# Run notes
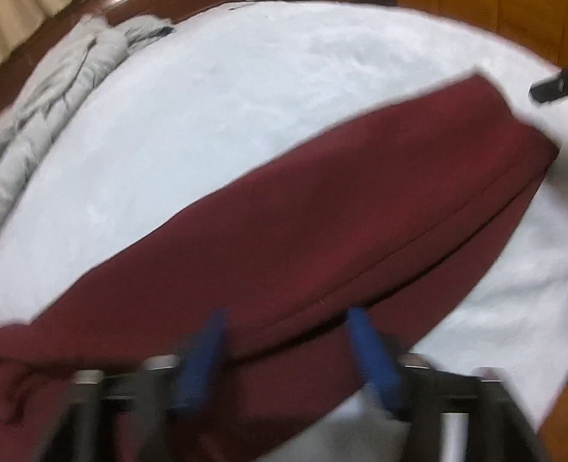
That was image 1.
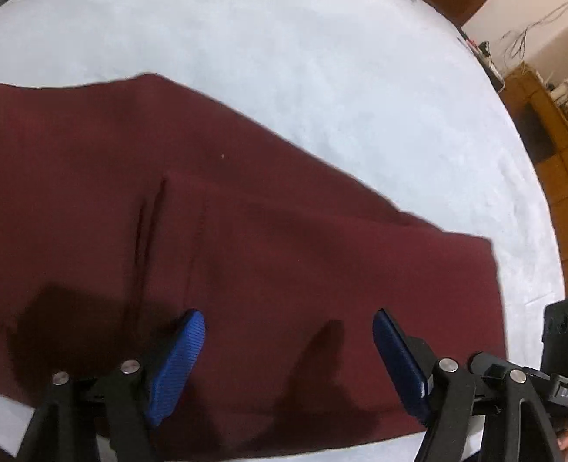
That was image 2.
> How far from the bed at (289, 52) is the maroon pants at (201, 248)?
25.0 cm
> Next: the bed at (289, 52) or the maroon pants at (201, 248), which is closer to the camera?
the maroon pants
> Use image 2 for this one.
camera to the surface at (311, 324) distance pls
14.4 cm
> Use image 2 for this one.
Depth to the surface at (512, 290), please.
27.6 cm
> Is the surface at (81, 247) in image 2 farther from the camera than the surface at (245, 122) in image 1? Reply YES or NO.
NO
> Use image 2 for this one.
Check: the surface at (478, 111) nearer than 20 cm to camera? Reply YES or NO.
NO
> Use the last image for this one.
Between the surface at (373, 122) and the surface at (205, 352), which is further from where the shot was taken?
the surface at (373, 122)
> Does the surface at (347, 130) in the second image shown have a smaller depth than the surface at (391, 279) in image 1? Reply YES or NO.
NO
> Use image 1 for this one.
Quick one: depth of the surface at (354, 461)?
11.0 cm
